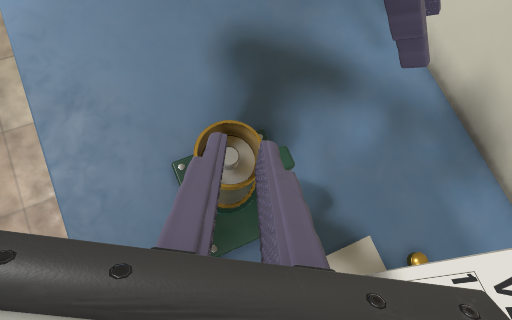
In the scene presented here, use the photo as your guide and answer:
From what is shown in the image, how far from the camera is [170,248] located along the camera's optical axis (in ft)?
0.304

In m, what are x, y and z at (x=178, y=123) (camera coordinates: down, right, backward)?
(-0.052, -0.111, -0.449)

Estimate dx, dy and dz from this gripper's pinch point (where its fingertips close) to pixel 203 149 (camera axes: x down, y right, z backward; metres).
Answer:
(-0.004, -0.033, -0.046)

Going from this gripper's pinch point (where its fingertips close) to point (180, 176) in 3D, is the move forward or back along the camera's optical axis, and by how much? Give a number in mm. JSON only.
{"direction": "forward", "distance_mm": 211}

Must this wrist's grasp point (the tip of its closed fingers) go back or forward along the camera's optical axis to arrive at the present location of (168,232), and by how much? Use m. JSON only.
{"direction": "back", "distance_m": 0.109}

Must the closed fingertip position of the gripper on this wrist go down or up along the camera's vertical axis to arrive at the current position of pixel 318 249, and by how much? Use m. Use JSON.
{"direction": "down", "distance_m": 0.034}

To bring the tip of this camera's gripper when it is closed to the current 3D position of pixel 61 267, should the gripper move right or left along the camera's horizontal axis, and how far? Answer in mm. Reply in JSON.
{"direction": "left", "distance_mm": 31}

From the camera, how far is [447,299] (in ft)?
0.259

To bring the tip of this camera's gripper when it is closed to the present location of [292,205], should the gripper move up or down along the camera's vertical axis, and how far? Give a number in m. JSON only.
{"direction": "down", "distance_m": 0.023}

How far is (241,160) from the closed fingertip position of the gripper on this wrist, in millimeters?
46

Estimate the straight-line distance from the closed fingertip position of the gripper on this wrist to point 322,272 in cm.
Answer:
13.5

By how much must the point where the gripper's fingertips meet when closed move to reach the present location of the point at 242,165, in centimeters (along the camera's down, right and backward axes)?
(0.9, -0.1, -4.5)

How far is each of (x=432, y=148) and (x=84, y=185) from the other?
0.507 meters

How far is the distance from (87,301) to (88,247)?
16 mm

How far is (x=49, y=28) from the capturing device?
0.465 metres

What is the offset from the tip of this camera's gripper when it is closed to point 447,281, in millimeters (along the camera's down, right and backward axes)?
(85, 137, 0)

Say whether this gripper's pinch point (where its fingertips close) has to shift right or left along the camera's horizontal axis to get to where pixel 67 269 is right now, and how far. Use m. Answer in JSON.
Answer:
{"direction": "left", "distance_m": 0.030}

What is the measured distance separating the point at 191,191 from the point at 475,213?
49.5 centimetres

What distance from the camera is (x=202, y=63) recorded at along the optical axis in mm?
480

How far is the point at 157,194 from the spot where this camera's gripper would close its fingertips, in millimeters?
249
